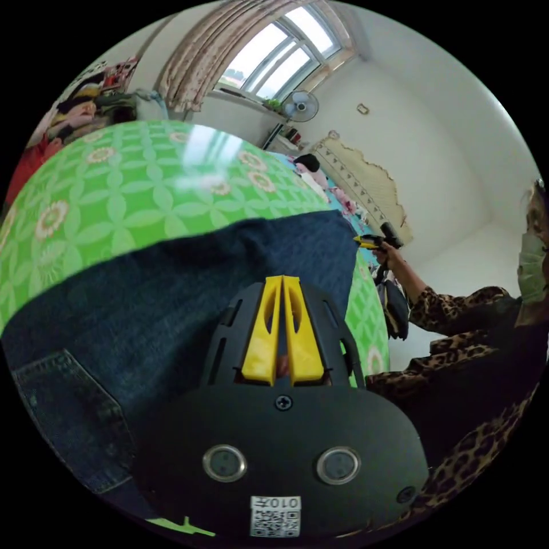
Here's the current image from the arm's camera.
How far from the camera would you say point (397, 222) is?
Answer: approximately 218 centimeters
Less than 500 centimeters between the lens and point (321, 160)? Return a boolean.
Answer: true
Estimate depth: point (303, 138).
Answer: approximately 214 centimeters
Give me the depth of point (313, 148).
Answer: approximately 218 centimeters
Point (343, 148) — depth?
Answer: approximately 197 centimeters
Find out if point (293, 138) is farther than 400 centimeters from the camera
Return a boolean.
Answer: false
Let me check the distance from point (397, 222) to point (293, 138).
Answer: approximately 231 centimeters
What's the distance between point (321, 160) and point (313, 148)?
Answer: approximately 29 centimeters
